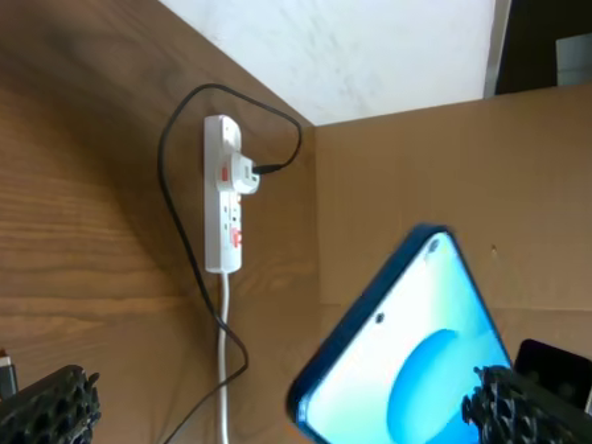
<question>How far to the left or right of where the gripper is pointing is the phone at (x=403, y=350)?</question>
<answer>From here, 39 mm right.</answer>
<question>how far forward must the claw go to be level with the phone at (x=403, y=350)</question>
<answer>Close to 34 mm.</answer>
